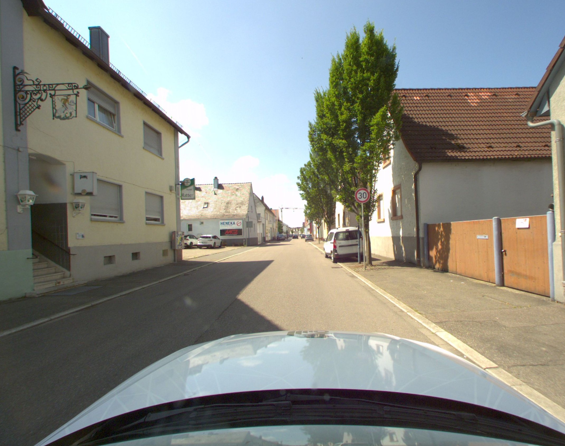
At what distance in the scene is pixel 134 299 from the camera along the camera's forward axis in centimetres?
699

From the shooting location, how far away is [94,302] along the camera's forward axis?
6672 millimetres

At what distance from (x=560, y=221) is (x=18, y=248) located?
12547 mm

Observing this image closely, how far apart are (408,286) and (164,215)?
516 inches

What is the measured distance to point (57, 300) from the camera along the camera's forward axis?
702cm

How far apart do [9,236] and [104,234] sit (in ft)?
10.6

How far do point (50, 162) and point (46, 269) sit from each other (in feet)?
11.1

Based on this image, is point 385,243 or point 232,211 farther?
point 232,211

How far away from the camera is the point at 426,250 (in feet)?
30.8

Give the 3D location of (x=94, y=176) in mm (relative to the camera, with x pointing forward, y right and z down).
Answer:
(9230, -6220, -1518)

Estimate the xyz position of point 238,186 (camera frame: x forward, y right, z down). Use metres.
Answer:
(39.21, -6.28, -5.27)

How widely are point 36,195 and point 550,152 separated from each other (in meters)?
12.2

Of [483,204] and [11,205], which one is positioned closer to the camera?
[11,205]

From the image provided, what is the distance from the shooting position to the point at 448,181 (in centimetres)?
972

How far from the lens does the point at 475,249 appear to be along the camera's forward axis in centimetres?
680

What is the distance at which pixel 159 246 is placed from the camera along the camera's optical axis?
14.1 meters

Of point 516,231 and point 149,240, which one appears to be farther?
point 149,240

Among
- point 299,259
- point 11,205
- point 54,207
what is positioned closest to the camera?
point 11,205

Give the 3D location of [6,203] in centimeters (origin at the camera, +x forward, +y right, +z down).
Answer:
(731, -706, -47)

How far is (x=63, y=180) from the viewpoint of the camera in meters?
9.12

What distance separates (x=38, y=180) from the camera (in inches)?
361

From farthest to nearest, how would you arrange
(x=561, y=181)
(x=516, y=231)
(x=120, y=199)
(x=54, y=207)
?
(x=120, y=199), (x=54, y=207), (x=516, y=231), (x=561, y=181)

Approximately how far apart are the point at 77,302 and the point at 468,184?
13234mm
